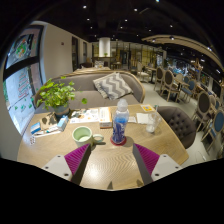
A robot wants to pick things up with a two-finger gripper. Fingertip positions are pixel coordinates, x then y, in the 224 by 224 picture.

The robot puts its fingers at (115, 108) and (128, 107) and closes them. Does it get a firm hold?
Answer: Yes

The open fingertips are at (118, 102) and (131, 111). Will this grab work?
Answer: Yes

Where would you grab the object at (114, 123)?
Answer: [[115, 110], [130, 107]]

